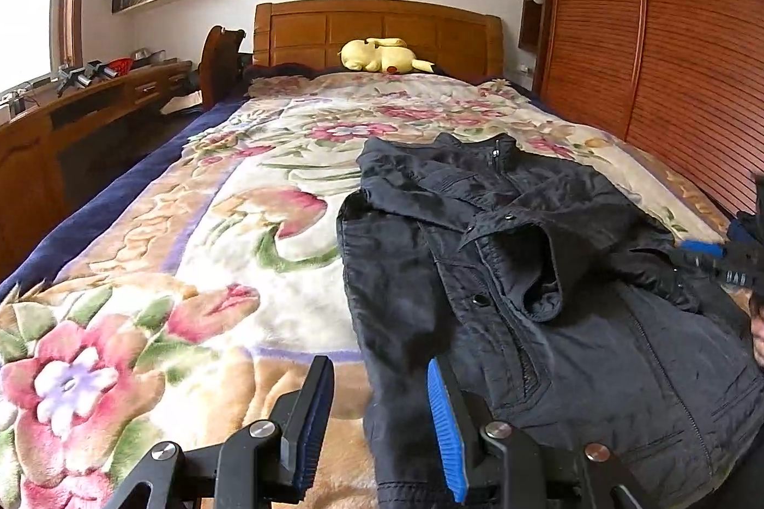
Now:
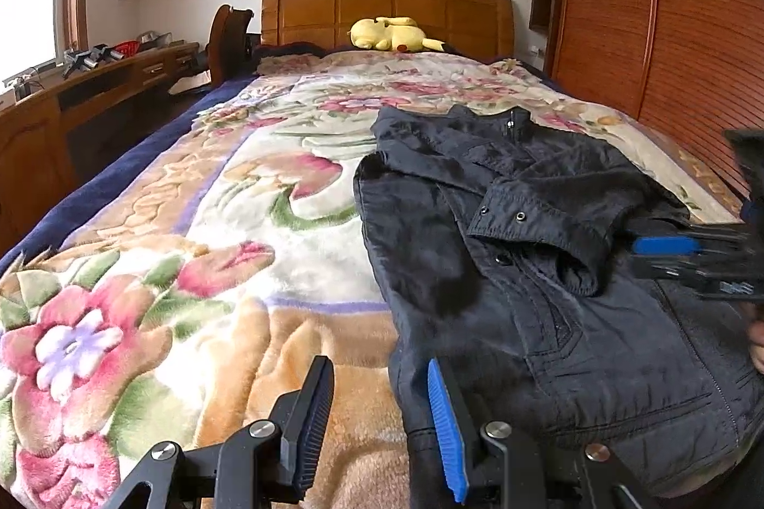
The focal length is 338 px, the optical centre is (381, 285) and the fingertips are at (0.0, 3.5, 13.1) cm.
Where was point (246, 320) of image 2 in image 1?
[233, 369]
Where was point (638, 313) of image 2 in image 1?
[612, 354]
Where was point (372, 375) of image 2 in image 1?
[347, 426]
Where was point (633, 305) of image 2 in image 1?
[607, 346]
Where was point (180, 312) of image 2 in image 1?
[171, 357]
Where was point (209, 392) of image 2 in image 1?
[200, 439]
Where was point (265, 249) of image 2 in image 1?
[250, 294]
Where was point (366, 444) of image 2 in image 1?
[341, 490]
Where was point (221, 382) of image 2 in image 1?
[210, 430]
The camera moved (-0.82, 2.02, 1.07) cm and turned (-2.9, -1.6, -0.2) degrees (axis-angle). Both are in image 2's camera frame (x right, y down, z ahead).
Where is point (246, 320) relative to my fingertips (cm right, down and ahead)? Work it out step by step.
Match in image 1: (233, 369)
Lens distortion: too large to triangulate
Depth by eye ≈ 17.2 cm
Right of the camera ≈ -7.3 cm
Down from the camera ≈ 1.9 cm
Offset = (right, down, depth) − fingertips = (-7.3, 1.9, 17.2) − (0.0, 3.5, 13.1) = (-7.3, -1.6, 4.1) cm
If I closed now, would that point be between the fingertips? no
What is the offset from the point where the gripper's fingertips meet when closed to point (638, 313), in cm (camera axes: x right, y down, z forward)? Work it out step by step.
Match in image 1: (612, 354)
Lens distortion: too large to triangulate
Depth by eye ≈ 17.1 cm
Right of the camera ≈ 16.6 cm
Down from the camera ≈ 1.8 cm
Offset = (right, down, depth) − fingertips = (16.6, 1.8, 17.1) − (0.0, 3.5, 13.1) = (16.6, -1.7, 4.0) cm
If I closed now, would that point be between the fingertips? no
